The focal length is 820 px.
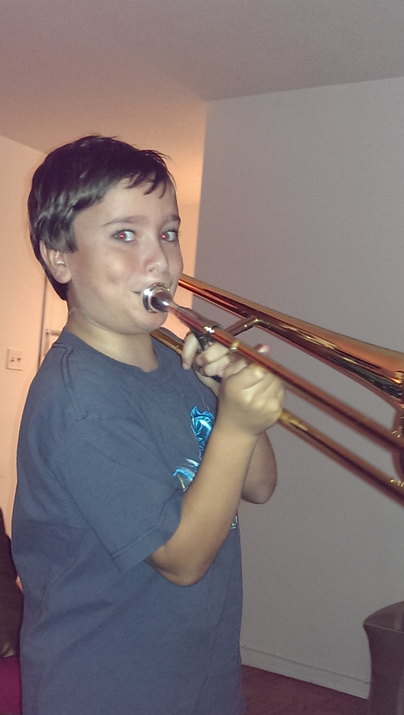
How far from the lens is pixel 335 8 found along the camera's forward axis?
2891 mm

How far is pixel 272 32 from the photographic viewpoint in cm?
313

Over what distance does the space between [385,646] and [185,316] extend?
1.95 metres

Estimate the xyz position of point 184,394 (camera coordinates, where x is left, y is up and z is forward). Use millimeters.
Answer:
(22, -48, 1057)

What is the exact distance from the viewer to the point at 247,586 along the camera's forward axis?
11.5 feet

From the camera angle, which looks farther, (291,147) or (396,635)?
(291,147)

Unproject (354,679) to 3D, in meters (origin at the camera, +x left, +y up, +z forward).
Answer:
(-0.61, -1.30, 3.20)

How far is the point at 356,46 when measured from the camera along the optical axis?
10.3 ft

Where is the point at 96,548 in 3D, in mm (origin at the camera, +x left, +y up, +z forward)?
(112, -204, 870)

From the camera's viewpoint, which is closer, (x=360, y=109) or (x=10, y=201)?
(x=360, y=109)

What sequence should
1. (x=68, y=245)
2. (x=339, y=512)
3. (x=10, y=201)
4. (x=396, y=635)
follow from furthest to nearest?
(x=10, y=201) → (x=339, y=512) → (x=396, y=635) → (x=68, y=245)

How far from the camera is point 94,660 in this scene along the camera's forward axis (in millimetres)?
851

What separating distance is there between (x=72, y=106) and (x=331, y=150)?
4.58ft

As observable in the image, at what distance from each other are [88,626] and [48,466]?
17 cm

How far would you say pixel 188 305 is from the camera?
4.95 meters

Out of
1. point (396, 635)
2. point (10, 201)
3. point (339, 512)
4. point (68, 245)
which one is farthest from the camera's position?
point (10, 201)

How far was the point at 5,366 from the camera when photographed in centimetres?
480

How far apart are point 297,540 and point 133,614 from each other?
2630mm

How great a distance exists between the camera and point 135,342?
1.03m

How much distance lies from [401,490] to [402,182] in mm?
2606

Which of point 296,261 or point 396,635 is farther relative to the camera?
point 296,261

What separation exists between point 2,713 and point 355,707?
1.69 meters

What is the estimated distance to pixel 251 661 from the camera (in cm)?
348
